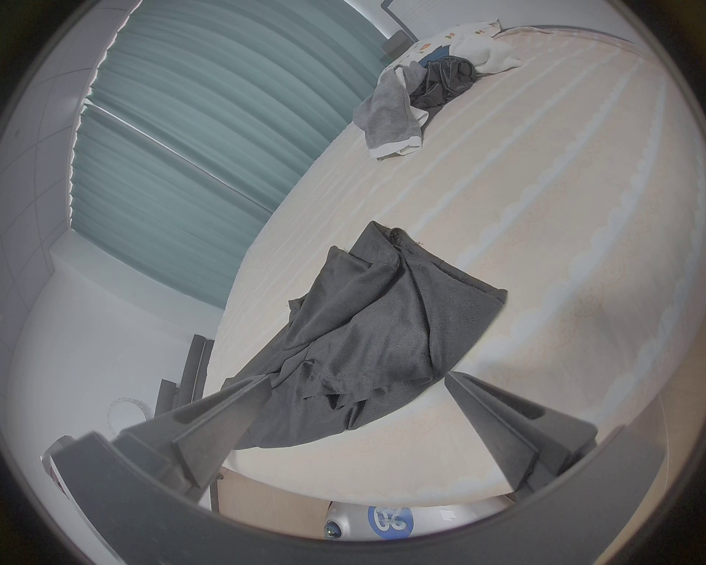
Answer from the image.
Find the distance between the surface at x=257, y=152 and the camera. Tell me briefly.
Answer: Depth: 120.2 cm.
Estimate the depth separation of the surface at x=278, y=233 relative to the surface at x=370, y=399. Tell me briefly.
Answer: Around 61.4 cm, I think.
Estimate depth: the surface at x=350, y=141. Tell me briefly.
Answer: Looks like 65.3 cm.
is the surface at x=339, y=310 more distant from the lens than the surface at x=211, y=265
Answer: No.
